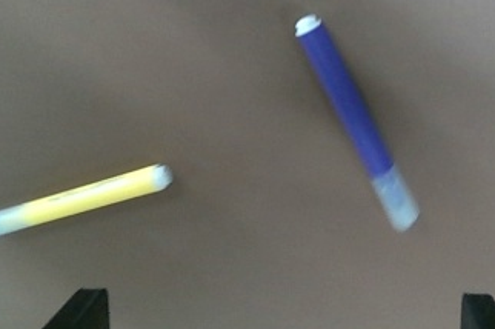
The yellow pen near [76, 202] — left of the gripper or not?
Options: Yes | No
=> Yes
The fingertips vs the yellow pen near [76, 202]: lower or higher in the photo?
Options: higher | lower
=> lower
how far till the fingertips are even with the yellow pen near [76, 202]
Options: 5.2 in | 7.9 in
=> 7.9 in
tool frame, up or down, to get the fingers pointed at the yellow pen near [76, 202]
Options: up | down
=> down
